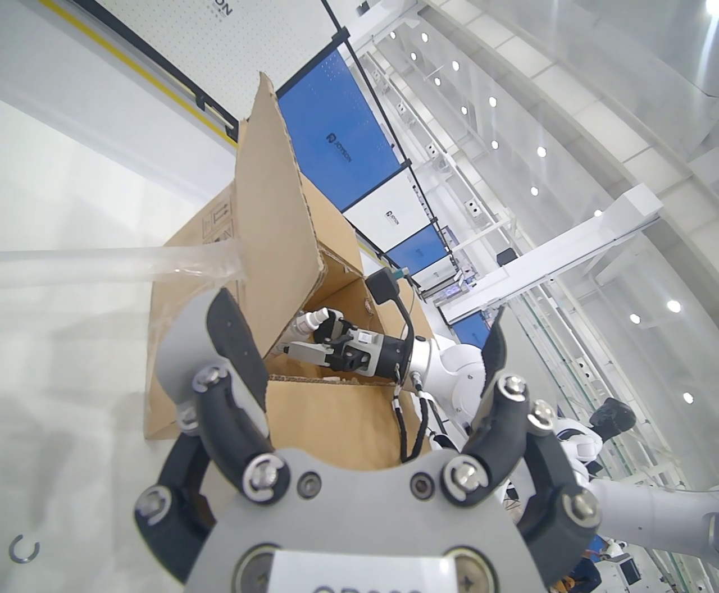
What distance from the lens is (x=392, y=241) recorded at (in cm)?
405.1

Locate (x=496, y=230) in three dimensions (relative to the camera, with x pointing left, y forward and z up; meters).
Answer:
(-3.192, 6.482, 1.612)

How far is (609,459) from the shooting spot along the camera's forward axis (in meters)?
5.52

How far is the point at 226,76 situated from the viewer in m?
1.77

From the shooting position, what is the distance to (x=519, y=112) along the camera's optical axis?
5.19 m

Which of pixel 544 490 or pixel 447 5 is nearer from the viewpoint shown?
pixel 544 490

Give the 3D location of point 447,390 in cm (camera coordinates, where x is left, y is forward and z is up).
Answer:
(-10.1, 32.6, -11.5)

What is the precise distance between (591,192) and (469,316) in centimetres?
319.7

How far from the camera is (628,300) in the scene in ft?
16.67

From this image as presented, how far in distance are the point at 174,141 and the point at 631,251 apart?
21.761 feet

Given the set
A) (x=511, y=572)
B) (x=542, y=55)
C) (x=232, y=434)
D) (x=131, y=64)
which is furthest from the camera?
(x=542, y=55)

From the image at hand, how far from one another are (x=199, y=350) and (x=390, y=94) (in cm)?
763.9

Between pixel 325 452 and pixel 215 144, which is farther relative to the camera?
pixel 215 144

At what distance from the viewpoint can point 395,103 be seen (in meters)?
6.08

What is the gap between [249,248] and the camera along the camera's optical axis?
8.73 inches

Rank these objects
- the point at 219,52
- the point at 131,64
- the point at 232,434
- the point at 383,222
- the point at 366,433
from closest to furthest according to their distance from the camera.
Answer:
the point at 232,434 → the point at 366,433 → the point at 131,64 → the point at 219,52 → the point at 383,222

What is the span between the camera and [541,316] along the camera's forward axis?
650.2 cm

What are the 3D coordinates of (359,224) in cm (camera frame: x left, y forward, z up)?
(7.2, 354.2, 95.7)

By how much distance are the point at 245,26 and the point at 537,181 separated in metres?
6.18

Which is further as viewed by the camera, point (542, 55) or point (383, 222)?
point (542, 55)

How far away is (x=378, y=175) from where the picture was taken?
2.96 m

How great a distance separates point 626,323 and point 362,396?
7437mm

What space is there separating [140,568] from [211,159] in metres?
2.07
